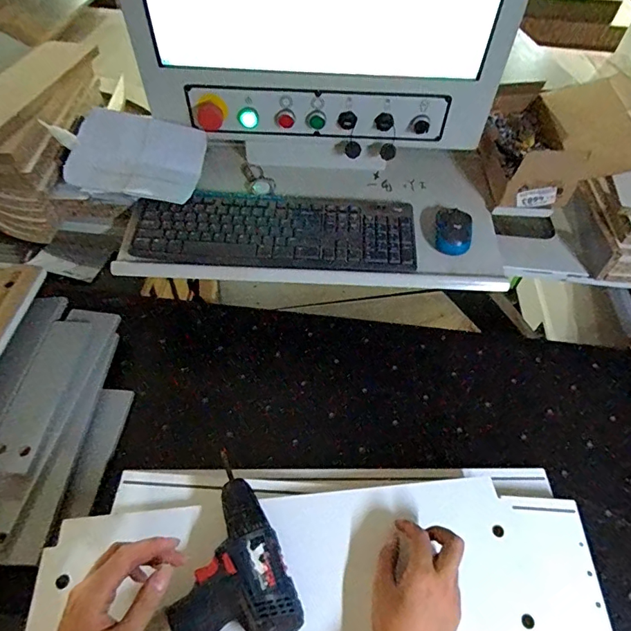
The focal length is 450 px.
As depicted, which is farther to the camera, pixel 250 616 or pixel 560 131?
pixel 560 131

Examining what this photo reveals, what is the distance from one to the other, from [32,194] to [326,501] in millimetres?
631

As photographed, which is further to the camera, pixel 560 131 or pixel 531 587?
pixel 560 131

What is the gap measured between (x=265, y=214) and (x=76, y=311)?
0.345 meters

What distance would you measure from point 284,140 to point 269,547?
0.613m

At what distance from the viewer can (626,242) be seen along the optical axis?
705 mm

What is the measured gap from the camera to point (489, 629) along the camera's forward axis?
493mm

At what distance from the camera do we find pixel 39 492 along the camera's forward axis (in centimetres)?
57.8

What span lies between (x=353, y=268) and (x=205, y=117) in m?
0.346

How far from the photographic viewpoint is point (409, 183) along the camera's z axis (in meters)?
0.793

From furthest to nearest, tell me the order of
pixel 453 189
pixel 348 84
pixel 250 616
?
pixel 453 189, pixel 348 84, pixel 250 616

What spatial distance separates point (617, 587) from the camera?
0.572 metres

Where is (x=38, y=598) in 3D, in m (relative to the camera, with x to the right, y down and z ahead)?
(-0.305, 0.312, 0.496)

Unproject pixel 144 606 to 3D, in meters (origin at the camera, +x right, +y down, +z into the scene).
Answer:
(-0.151, 0.257, 0.397)

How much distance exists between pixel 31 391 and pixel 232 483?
0.333m

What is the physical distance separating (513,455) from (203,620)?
1.583ft

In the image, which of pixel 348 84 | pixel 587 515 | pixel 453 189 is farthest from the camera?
pixel 453 189

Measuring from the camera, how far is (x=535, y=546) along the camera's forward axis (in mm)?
544

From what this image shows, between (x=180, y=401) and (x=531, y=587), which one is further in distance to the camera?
(x=180, y=401)

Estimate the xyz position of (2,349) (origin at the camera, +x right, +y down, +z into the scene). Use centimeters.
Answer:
(-44.7, 4.8, 64.3)

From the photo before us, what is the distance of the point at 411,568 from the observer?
0.476 m

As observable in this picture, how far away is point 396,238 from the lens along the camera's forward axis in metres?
0.701

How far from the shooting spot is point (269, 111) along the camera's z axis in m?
0.714
